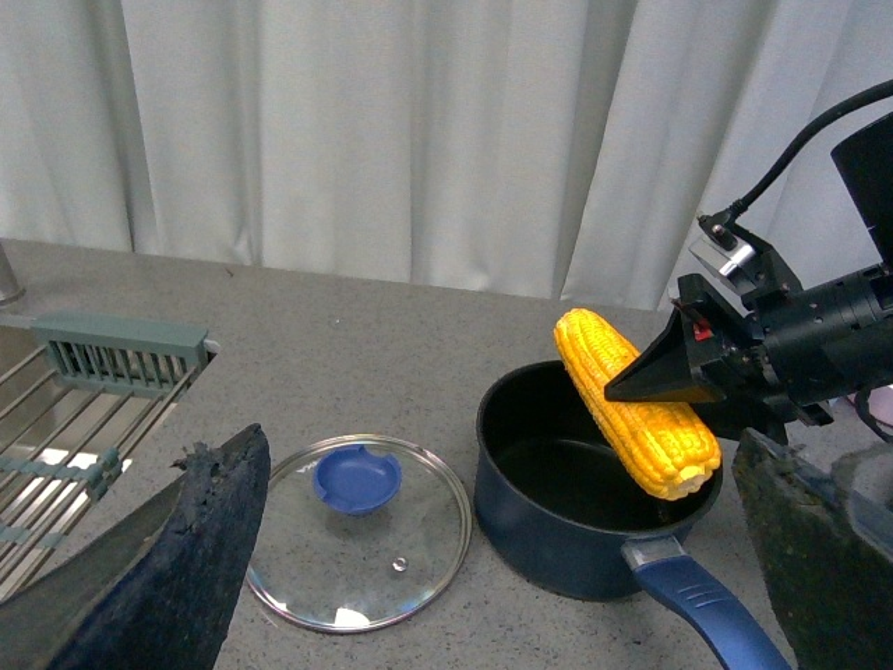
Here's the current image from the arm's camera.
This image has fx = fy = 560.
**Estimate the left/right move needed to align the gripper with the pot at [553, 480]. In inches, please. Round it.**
Close to 3 inches right.

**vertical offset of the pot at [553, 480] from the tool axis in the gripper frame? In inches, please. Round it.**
You'd move 10 inches down.

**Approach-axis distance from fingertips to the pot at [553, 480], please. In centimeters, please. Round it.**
Still 26 centimeters.

